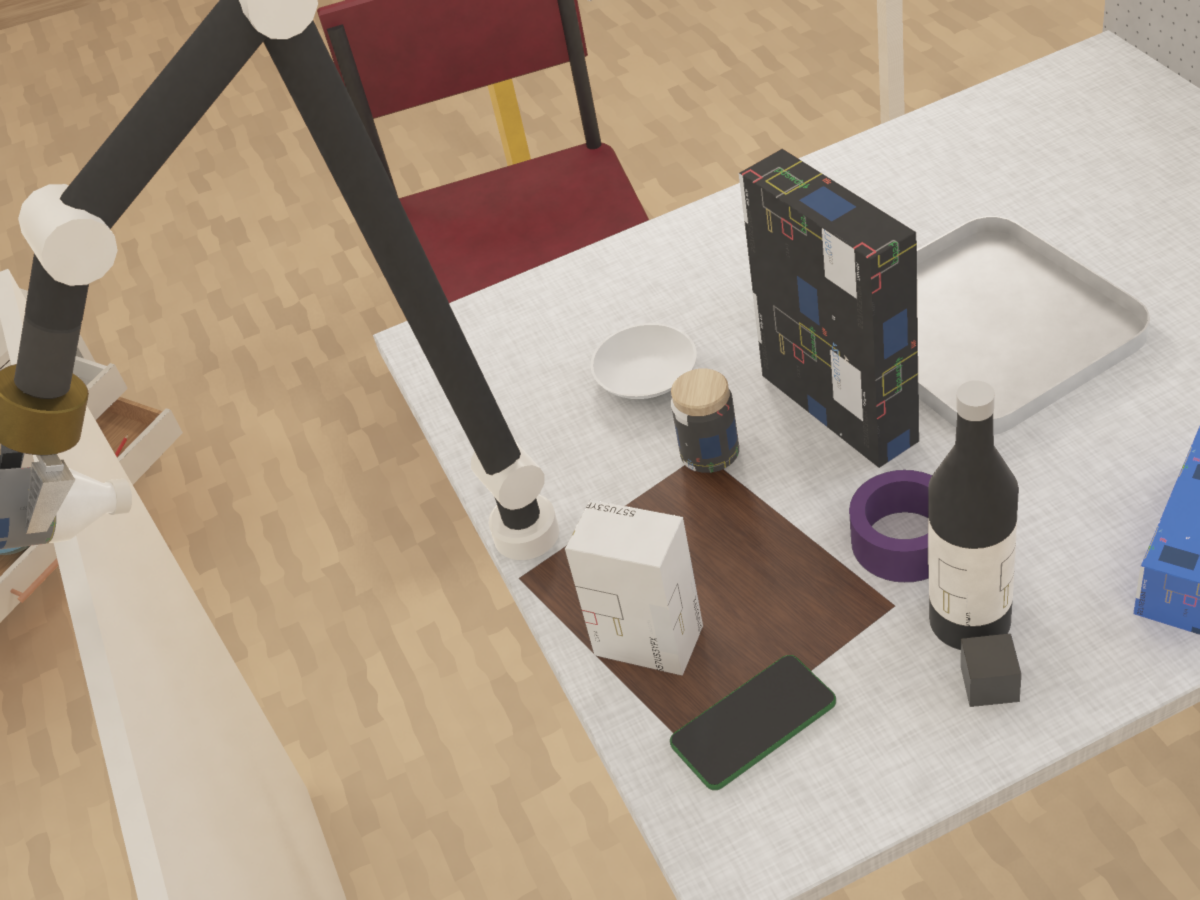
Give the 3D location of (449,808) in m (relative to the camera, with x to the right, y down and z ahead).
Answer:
(-0.234, 0.558, 2.298)

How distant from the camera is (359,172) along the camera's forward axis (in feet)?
3.88

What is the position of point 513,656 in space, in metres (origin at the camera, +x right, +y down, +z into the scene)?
(-0.146, 0.348, 2.483)

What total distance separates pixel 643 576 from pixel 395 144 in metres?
2.53

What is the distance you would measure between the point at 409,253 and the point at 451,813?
1270mm

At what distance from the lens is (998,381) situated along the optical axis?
5.295ft

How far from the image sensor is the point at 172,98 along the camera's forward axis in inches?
41.74

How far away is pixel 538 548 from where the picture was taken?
153.8 centimetres

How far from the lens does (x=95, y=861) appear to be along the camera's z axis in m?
2.34

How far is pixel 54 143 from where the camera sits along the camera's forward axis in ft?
12.82

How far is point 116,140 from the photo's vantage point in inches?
41.81

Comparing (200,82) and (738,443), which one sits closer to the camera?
(200,82)

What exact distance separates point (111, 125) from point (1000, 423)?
10.000 ft

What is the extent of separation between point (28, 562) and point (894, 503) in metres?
1.62

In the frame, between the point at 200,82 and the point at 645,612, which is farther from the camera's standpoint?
the point at 645,612

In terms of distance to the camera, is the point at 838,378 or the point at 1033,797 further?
the point at 1033,797

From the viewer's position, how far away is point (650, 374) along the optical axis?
171.1cm
